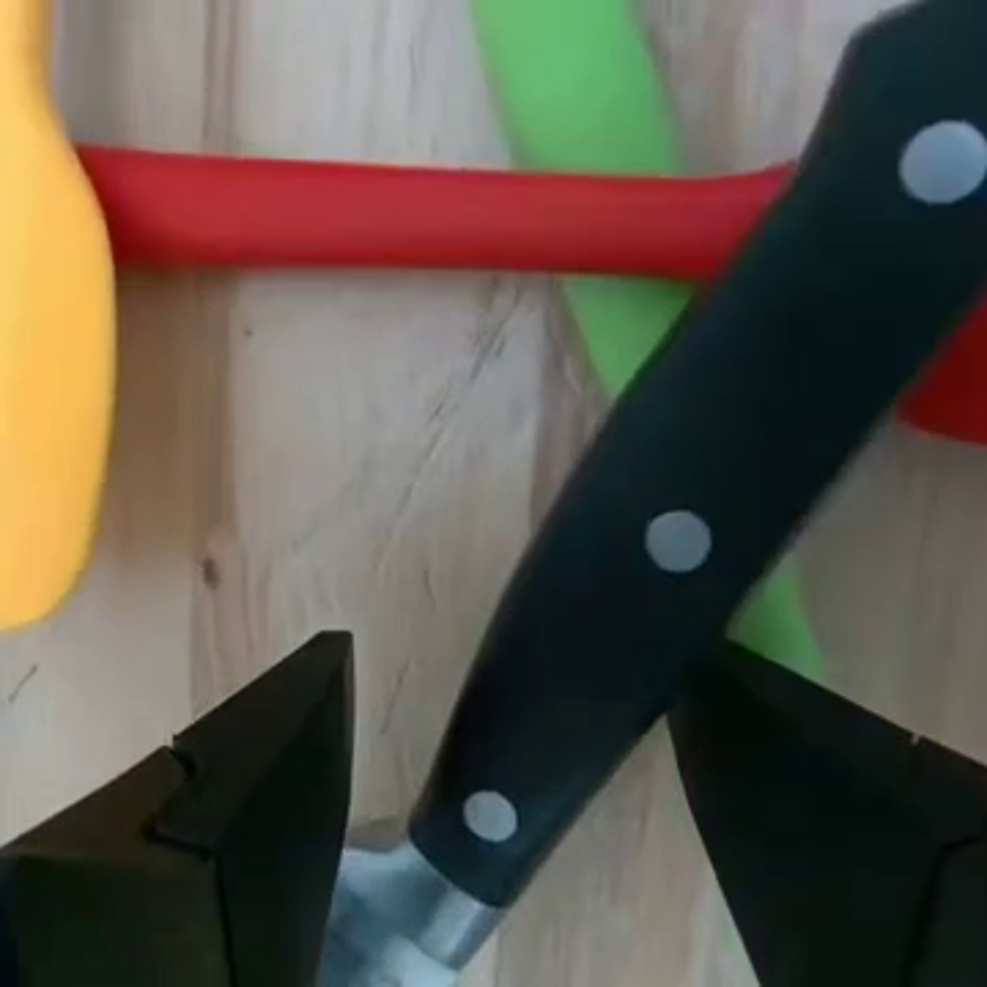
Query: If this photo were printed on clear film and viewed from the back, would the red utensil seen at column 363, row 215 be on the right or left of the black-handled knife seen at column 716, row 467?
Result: right
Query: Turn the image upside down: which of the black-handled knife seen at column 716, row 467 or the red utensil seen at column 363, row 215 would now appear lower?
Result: the red utensil
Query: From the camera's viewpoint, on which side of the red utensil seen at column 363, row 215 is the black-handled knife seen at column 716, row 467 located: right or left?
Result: right
